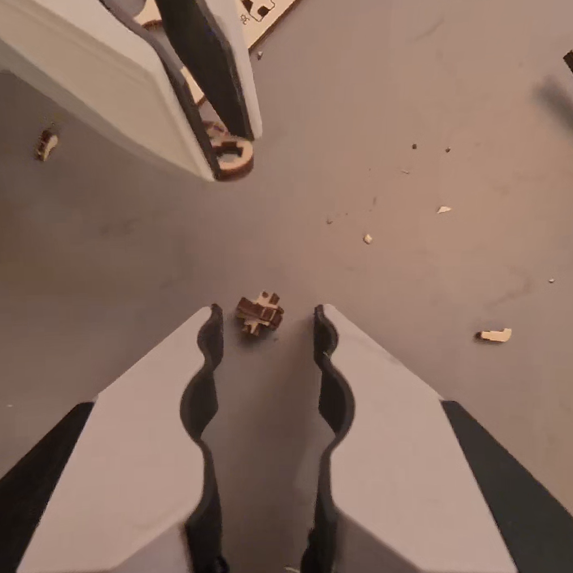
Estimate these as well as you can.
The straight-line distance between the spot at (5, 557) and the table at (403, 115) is 18 cm.
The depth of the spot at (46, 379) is 14 cm.
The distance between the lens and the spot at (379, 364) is 10 cm.
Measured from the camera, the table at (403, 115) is 18 cm away.
